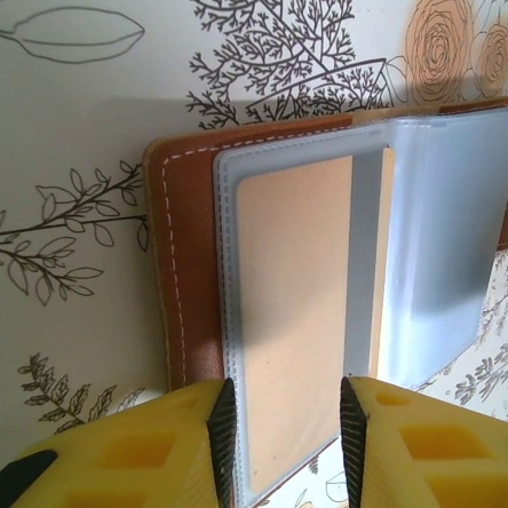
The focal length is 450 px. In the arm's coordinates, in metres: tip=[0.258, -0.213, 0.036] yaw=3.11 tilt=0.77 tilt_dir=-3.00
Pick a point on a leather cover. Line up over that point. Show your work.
Leather cover: at (177, 161)
Where the gripper would land: (249, 370)
Error right in the picture: about -0.013 m
Error up in the picture: about 0.050 m
Picture right, in the arm's axes = (cos(yaw), sin(yaw)) = (cos(3.11), sin(3.11)) = (-1.000, 0.032)
Picture up, in the arm's axes = (-sin(yaw), cos(yaw)) = (-0.032, -1.000)
Move = error right * picture right + error up * picture up = -0.013 * (-1.000, 0.032) + 0.050 * (-0.032, -1.000) = (0.011, -0.050) m
New position = tip + move = (0.258, -0.213) + (0.011, -0.050) = (0.269, -0.263) m
Length of the move = sqrt(0.011^2 + (-0.050)^2) = 0.051 m
Lined up before the move (within 0.02 m)? 0.051 >= 0.02, so no
